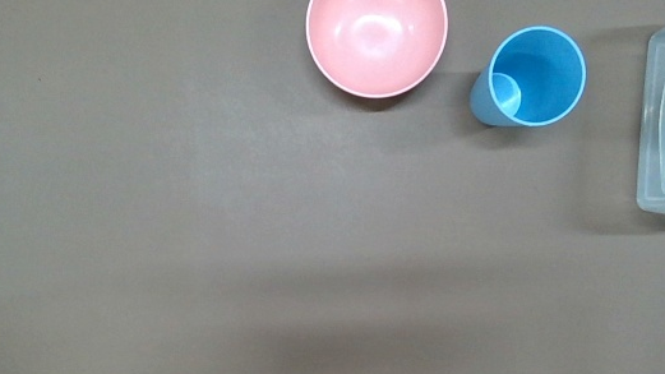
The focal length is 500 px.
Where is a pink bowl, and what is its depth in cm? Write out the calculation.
Pixel: (377, 24)
Edge pixels: (305, 25), (447, 25)
Size in the image = 447 - 305 = 142 px
Actual size ≈ 13.7 cm
Depth = focal length · actual size / size in the image = 500 · 13.7 / 142 = 48.2 cm
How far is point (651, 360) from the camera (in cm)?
55.4
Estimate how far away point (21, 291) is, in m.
0.560
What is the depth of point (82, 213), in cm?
54.9
